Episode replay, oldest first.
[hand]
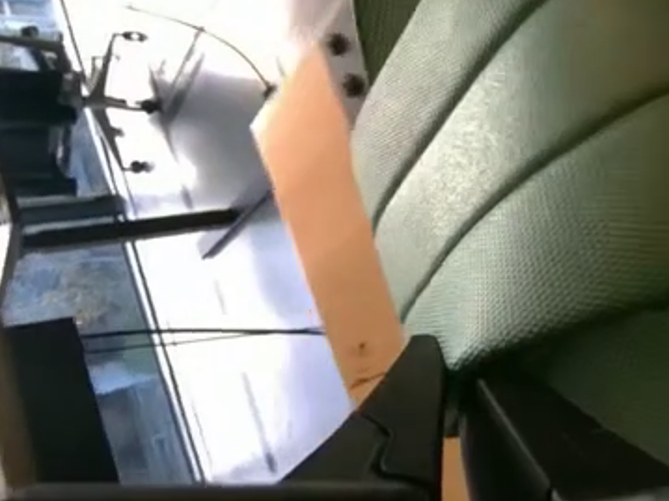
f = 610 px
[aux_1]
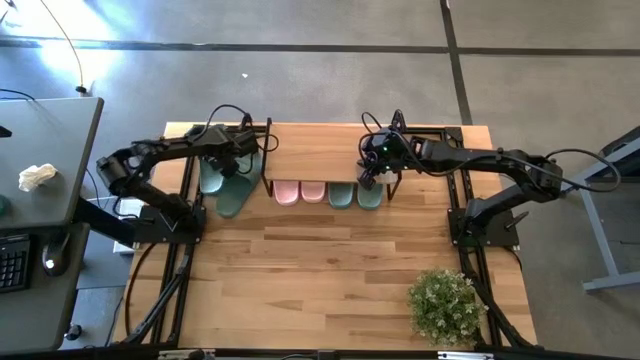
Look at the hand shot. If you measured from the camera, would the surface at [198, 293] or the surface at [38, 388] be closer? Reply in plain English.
The surface at [38, 388].
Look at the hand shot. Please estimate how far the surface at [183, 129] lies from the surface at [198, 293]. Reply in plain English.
The distance is about 726 mm.
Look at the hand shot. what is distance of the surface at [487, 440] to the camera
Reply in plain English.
The camera is 77 mm from the surface at [487, 440].
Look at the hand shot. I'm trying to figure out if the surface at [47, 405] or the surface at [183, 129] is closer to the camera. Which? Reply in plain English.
That would be the surface at [47, 405].
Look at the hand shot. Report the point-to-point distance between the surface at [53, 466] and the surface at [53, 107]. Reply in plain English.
Best guess: 2682 mm.
